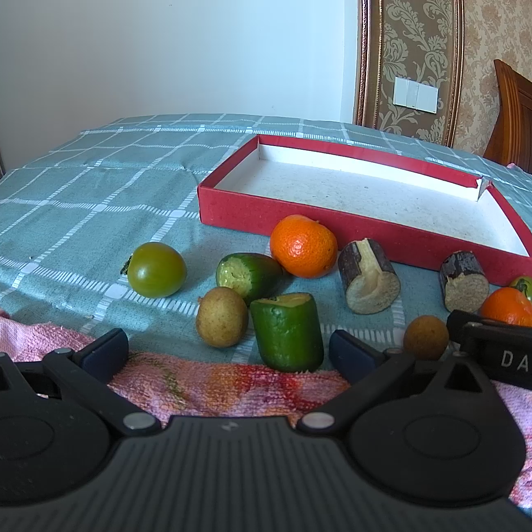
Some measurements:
- width across the orange at <303, 245>: 0.04 m
- camera-to-pink towel at <220, 387> distance: 0.12 m
- the green tomato at <156, 268> width, estimated: 0.03 m
- Euclidean distance the orange at <303, 245> to the small brown fruit at <222, 316>: 0.07 m
- closer to camera (the small brown fruit at <222, 316> vs the orange at <303, 245>): the small brown fruit
